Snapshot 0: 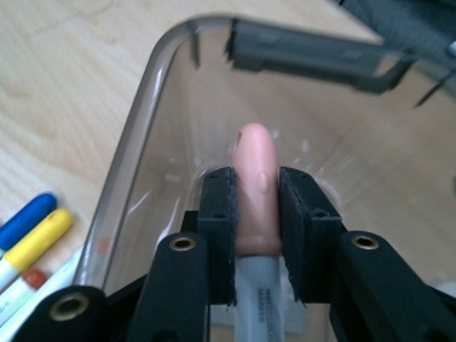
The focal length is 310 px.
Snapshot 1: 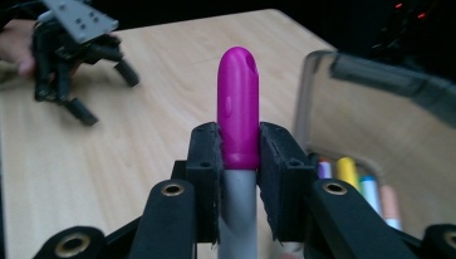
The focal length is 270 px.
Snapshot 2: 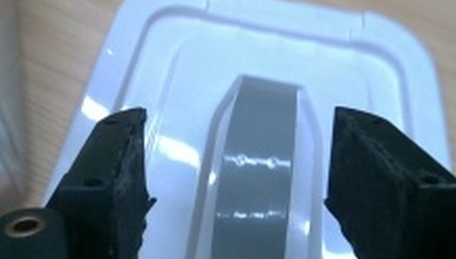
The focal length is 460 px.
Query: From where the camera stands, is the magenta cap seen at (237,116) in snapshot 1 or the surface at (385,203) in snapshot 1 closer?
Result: the magenta cap seen at (237,116) in snapshot 1
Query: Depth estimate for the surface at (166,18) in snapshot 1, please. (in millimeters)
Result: 1251 mm
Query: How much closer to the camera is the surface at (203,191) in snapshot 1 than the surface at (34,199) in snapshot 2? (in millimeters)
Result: 116 mm
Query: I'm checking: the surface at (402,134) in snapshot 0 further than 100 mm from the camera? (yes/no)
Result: yes
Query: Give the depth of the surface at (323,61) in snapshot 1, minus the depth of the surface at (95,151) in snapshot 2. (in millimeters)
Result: 221 mm
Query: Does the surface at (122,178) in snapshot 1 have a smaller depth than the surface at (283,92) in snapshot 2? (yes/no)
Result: no
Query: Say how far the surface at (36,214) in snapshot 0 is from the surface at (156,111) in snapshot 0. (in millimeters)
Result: 146 mm
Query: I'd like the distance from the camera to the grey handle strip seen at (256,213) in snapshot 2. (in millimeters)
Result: 151 mm
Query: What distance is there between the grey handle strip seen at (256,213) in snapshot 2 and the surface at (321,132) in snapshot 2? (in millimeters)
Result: 85 mm
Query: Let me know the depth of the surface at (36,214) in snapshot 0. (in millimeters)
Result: 216 mm
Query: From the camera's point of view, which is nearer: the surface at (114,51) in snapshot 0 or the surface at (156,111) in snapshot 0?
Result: the surface at (156,111) in snapshot 0
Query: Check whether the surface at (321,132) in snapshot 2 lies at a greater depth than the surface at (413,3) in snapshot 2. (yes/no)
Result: no
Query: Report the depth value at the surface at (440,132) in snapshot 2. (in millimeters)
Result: 230 mm
